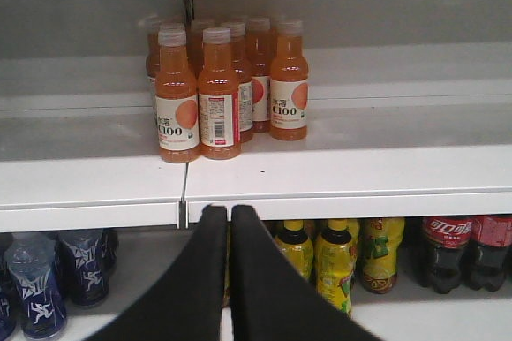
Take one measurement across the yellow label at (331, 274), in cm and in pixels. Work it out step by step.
True span ≈ 5.3 cm
Edge pixels: (317, 273), (351, 276)
Span in the image = sqrt((351 - 317)^2 + (276 - 273)^2) = 34 px
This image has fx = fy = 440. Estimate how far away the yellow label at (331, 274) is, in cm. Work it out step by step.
Depth = focal length * true span / span in the image = 440 * 5.3 / 34 = 68.6 cm
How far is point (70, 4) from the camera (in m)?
0.809
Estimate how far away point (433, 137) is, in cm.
73.9
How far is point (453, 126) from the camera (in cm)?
77.7
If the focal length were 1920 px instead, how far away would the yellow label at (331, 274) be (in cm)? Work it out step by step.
Depth = focal length * true span / span in the image = 1920 * 5.3 / 34 = 299.3 cm
